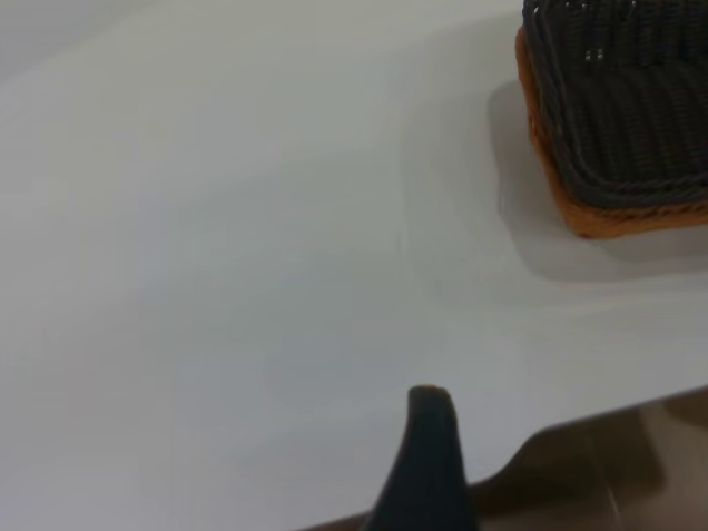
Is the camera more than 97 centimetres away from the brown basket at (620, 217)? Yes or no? No.
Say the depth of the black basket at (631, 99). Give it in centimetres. Around 58.0 centimetres.
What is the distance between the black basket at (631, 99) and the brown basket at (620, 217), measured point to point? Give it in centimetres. Around 14.7 centimetres.
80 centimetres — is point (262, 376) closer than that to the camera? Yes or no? Yes.
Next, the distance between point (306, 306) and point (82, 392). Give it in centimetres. Around 18.8 centimetres.
